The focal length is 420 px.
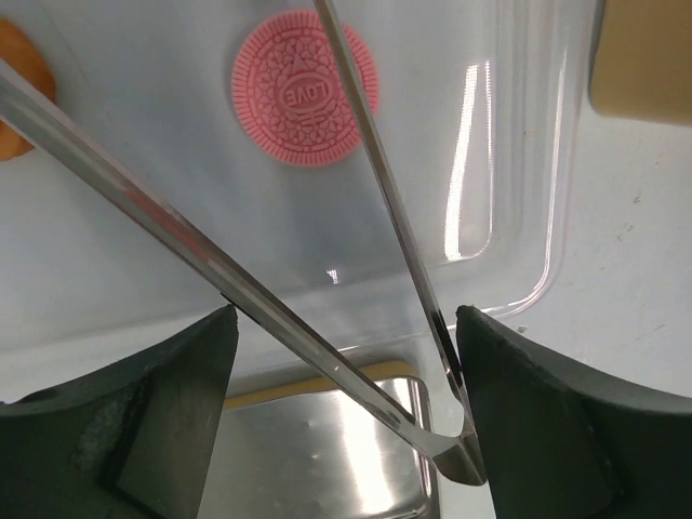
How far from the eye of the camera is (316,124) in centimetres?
13.4

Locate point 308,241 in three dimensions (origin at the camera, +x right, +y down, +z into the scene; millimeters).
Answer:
(-15, -8, 156)

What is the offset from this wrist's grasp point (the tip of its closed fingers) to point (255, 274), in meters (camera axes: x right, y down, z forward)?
(-0.033, -0.013, 0.009)

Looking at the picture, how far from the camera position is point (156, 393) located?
0.288 feet

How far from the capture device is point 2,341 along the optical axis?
0.503ft

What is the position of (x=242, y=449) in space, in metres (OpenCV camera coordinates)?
(-0.050, 0.086, 0.195)

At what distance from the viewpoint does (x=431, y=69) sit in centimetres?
13.6

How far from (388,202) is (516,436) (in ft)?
0.290

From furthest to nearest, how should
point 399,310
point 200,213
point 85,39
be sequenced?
point 399,310 → point 200,213 → point 85,39

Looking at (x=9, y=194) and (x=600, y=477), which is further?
(x=9, y=194)

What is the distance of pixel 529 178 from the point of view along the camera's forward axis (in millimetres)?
159

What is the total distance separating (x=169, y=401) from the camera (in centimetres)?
9.4

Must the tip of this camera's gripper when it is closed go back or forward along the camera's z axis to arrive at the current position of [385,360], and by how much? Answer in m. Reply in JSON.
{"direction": "forward", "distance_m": 0.036}

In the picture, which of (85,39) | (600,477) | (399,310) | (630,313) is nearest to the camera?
(600,477)

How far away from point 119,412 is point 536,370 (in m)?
0.081

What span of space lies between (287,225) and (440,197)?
0.188 ft

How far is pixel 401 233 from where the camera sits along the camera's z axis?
0.526 ft

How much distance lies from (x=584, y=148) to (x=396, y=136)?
7.3 cm

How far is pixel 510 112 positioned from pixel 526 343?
0.277 feet

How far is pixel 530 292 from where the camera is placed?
183mm

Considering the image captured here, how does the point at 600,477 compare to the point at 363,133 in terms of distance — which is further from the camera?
the point at 363,133

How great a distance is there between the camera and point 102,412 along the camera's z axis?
0.226ft

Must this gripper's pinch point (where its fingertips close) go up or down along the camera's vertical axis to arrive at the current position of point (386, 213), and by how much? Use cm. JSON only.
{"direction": "up", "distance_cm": 3.6}

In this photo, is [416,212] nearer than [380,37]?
No

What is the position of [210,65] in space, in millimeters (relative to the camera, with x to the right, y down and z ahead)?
(-42, -59, 126)

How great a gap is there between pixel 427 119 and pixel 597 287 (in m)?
0.112

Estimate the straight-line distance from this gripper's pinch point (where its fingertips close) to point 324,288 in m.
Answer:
0.020
